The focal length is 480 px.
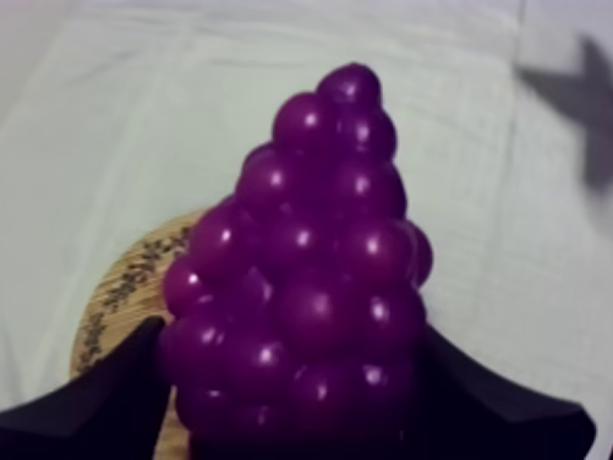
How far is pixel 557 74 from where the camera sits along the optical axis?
412 millimetres

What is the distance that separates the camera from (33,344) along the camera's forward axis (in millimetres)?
410

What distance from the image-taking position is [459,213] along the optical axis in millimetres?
389

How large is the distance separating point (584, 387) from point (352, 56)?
1.225 feet

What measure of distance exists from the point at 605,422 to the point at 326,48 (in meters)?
0.44

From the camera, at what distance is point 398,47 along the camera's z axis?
0.45m

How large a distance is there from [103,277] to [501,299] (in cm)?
35.7

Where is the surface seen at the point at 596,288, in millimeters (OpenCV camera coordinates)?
(250, 49, 349)

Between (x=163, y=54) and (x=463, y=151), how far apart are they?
33.5cm

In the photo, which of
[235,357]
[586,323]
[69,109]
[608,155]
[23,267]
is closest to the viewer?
[235,357]

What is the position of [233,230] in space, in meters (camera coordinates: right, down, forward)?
(-0.017, 0.000, 0.107)

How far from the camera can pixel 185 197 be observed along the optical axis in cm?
43.1

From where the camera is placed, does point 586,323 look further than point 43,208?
No

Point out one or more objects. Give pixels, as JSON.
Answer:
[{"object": "grapes", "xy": [304, 269]}]

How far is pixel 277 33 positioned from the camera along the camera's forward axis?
472 millimetres

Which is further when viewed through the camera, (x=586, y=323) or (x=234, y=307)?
(x=586, y=323)

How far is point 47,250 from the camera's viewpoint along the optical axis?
43.9 centimetres

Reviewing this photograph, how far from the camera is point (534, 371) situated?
13.42 inches
